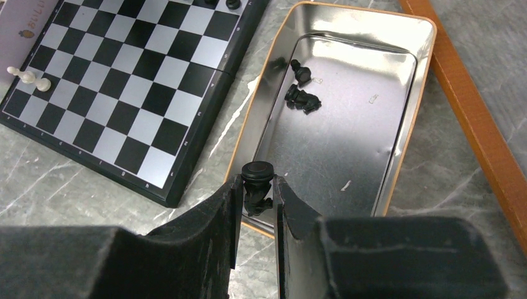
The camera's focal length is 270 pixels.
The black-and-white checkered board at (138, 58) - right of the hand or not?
No
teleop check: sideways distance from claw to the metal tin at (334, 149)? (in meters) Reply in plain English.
Measured sideways from the fingers, the position of the metal tin at (334, 149) is 0.064 m right.
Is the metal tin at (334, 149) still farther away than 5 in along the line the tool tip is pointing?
No
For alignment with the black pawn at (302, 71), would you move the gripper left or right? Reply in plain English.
Compared with the jaws, the black pawn at (302, 71) is off to the right.
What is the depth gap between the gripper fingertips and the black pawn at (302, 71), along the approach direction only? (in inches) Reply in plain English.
Counting only the direction the gripper points, the black pawn at (302, 71) is ahead of the jaw tips by 5.3 in.
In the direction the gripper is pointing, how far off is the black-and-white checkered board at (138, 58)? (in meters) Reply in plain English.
The remaining forward travel before the fingers are even with the black-and-white checkered board at (138, 58) is 0.186 m.
